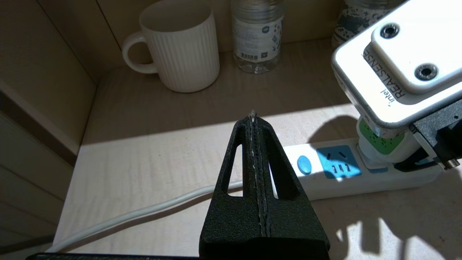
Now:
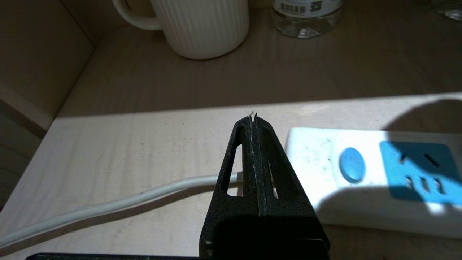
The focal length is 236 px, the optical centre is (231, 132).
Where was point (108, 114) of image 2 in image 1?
[126, 137]
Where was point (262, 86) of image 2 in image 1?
[236, 108]
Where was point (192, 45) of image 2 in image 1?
[183, 83]
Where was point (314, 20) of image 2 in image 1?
[263, 62]
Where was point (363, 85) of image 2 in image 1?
[298, 103]
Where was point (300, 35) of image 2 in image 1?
[255, 71]
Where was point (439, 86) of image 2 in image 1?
[339, 101]
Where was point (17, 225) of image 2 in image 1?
[78, 222]
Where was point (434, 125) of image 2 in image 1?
[337, 124]
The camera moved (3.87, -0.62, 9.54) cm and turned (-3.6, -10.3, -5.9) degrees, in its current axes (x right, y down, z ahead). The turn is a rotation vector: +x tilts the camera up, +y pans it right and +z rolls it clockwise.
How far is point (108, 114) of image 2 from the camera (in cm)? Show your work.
Same point in image 1: (126, 137)
Lens distortion: small
Corrected for the turn = (126, 137) rotated by (3.6, 10.3, 5.9) degrees = (174, 114)
Shift in x = 174 - 108 = 66 px
Pixels from centre = 174 - 231 = -57 px
Depth = (focal length · move right - pixels from centre · move ahead) / shift = (236 · 3.87 - (-57) · 9.54) / 66 = (913.32 - (-543.78)) / 66 = 1457.1 / 66 = 22.1 cm
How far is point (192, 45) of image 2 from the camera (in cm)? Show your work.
Same point in image 1: (183, 83)
Lens distortion: small
Corrected for the turn = (183, 83) rotated by (3.6, 10.3, 5.9) degrees = (232, 66)
Shift in x = 232 - 192 = 40 px
Pixels from centre = 232 - 231 = 1 px
Depth = (focal length · move right - pixels from centre · move ahead) / shift = (236 · 3.87 - 1 · 9.54) / 40 = (913.32 - 9.54) / 40 = 903.78 / 40 = 22.6 cm
